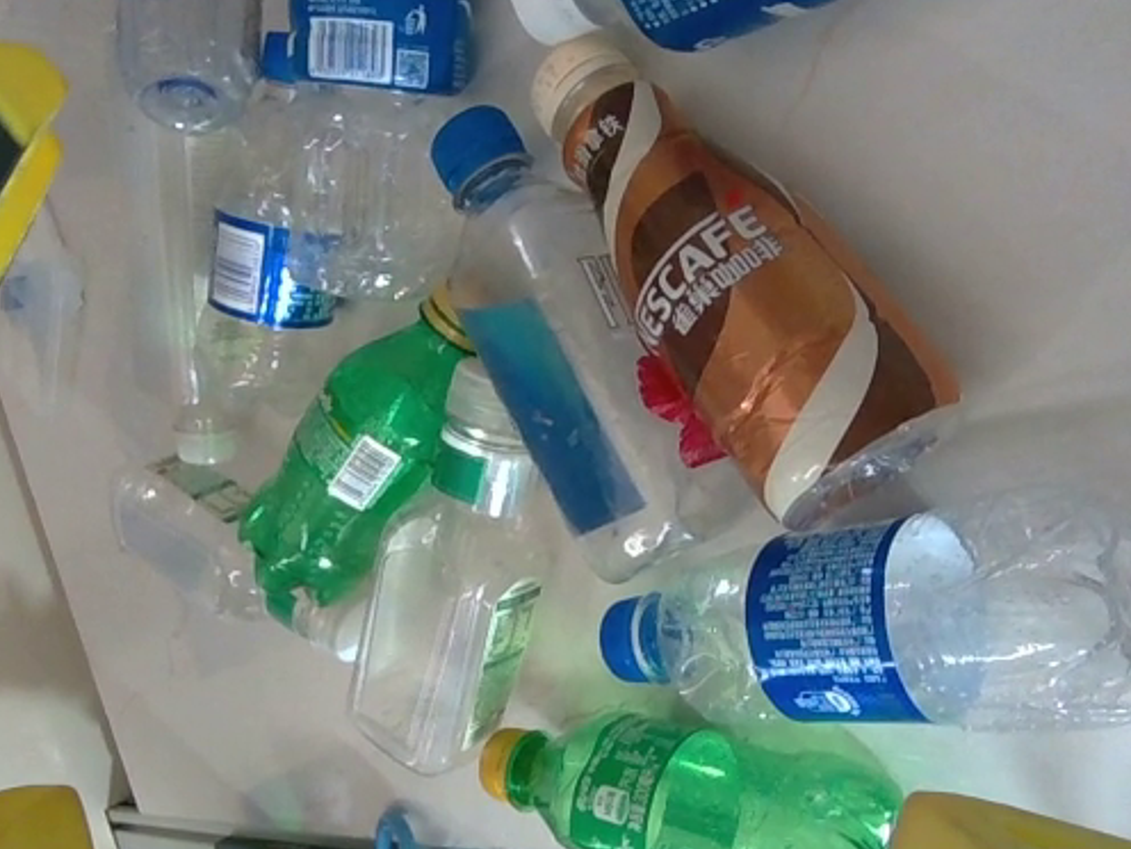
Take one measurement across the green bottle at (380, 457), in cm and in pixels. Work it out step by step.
Physical size ≈ 5.4 cm
Edges: (308, 413), (423, 483)
Size in pixels = √((423 - 308)² + (483 - 413)²) = 135 px
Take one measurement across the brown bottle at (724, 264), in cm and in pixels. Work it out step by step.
Physical size ≈ 5.4 cm
Edges: (639, 331), (802, 203)
Size in pixels = √((802 - 639)² + (331 - 203)²) = 207 px
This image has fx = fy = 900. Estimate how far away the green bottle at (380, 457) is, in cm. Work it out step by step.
Depth = focal length · physical size / size in pixels = 900 · 5.4 / 135 = 36.0 cm
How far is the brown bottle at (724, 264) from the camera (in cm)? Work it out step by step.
Depth = focal length · physical size / size in pixels = 900 · 5.4 / 207 = 23.5 cm
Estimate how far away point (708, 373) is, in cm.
23.5
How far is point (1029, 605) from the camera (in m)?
0.202
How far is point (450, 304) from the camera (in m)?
0.315
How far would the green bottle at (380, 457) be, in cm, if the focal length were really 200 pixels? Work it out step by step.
Depth = focal length · physical size / size in pixels = 200 · 5.4 / 135 = 8.0 cm
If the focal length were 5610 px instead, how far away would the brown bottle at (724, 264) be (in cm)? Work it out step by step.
Depth = focal length · physical size / size in pixels = 5610 · 5.4 / 207 = 146.3 cm
